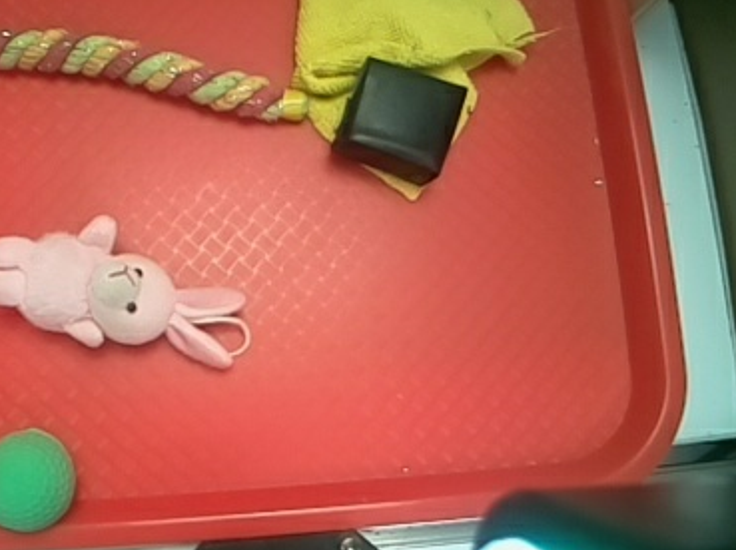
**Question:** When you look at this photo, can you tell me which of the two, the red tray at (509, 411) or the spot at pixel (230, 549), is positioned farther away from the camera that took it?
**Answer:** red tray at (509, 411)

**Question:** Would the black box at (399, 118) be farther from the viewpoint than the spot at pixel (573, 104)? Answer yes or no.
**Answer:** no

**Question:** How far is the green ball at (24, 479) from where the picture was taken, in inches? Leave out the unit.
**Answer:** 9.2

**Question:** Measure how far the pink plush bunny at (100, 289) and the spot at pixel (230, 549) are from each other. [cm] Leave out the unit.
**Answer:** 12.1

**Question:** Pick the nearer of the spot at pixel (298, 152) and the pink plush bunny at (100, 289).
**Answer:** pink plush bunny at (100, 289)

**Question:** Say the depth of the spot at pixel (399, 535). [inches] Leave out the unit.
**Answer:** 11.3

